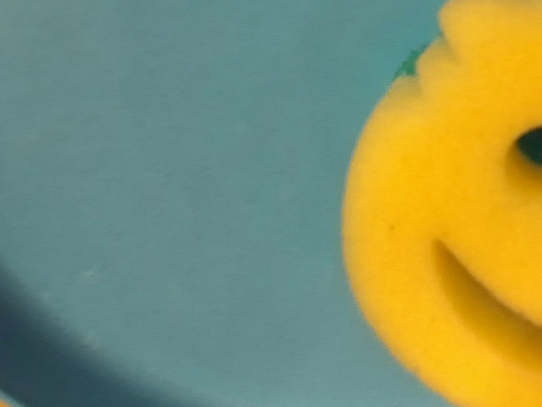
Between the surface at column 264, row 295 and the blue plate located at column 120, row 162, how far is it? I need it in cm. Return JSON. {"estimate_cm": 5.2}
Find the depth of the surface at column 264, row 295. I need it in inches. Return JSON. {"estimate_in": 8.6}
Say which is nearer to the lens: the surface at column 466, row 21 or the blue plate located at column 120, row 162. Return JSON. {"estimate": "surface at column 466, row 21"}
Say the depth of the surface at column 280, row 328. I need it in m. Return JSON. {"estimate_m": 0.223}
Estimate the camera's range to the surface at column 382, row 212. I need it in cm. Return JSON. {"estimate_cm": 15.2}
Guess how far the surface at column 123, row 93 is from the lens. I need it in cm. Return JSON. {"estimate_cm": 19.1}
